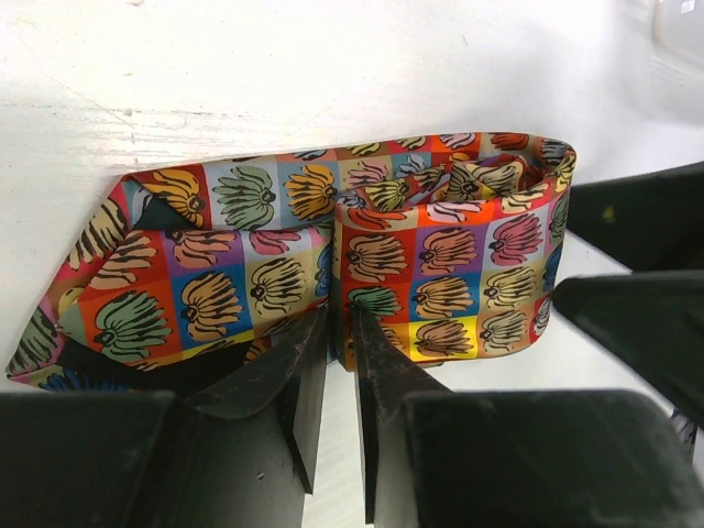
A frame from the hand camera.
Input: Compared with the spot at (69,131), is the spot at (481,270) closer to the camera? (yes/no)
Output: no
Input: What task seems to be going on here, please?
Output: Folding or handling a cloth
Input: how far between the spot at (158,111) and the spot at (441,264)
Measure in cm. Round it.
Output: 9 cm
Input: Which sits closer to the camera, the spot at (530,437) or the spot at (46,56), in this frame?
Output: the spot at (530,437)
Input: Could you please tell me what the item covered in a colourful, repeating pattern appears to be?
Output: A piece of printed fabric
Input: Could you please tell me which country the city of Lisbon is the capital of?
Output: Portugal
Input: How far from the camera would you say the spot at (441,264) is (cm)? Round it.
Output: 14 cm
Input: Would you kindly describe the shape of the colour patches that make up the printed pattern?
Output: The colour patches are roughly square, arranged in a grid.
